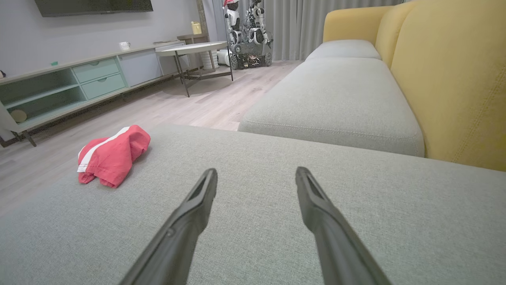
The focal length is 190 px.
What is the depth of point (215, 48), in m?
2.10
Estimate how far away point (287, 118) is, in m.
0.62
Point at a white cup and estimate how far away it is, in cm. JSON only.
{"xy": [123, 44], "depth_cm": 206.0}
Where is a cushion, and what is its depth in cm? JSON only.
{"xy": [336, 104], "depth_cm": 62.9}
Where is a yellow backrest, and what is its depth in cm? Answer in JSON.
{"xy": [448, 61], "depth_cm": 48.1}
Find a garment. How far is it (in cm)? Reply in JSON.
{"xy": [108, 155], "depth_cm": 38.0}
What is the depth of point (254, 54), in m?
3.20
